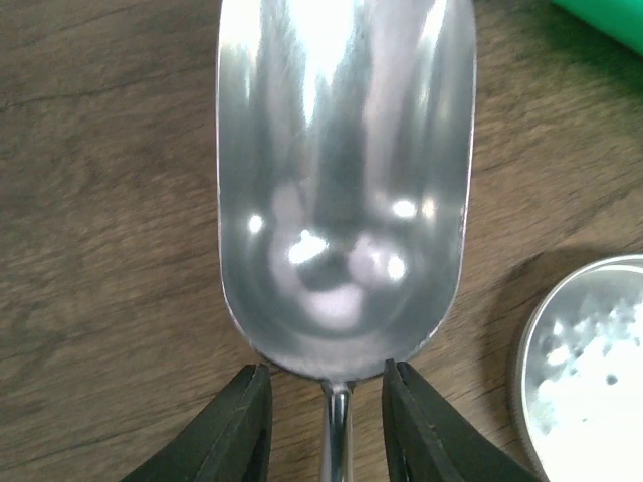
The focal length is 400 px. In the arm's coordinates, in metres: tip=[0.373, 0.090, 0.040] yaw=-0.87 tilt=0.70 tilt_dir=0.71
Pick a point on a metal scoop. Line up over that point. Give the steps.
Metal scoop: pixel (345, 163)
Going straight down, the gripper lands at: (328, 387)
Error right in the picture ≈ 0.006 m
Error up in the picture ≈ 0.063 m
Picture right, in the arm's axes = (cos(yaw), sin(yaw)) = (cos(-0.87), sin(-0.87)) = (0.645, -0.764)
Picture up, in the arm's axes = (-sin(yaw), cos(yaw)) = (0.764, 0.645)
Move = error right × picture right + error up × picture up = 0.006 × (0.645, -0.764) + 0.063 × (0.764, 0.645) = (0.052, 0.036) m
Goal = tip + move = (0.373, 0.090) + (0.052, 0.036) = (0.425, 0.126) m
Length of the move = √(0.052² + 0.036²) = 0.063 m
Lined up before moving (within 0.02 m)? 0.063 ≥ 0.02, so no
